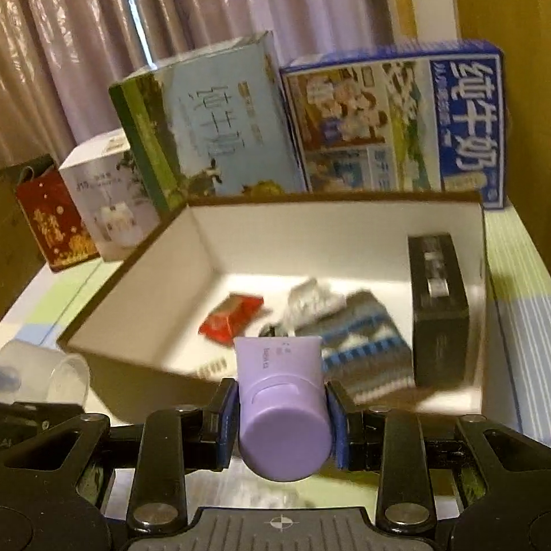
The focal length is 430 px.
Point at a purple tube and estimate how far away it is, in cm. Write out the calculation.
Location: (286, 432)
Edge pixels: (240, 410), (326, 406)
Size in the image = sqrt((326 - 240)**2 + (410 - 406)**2) = 86 px
Physical size ~ 2.4 cm
Distance = focal length * physical size / size in the image = 430 * 2.4 / 86 = 12.0 cm
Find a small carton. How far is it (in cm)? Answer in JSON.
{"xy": [102, 179], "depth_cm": 55.9}
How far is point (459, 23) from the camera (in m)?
0.470
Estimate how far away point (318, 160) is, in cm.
55.1
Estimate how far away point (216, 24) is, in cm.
118.8
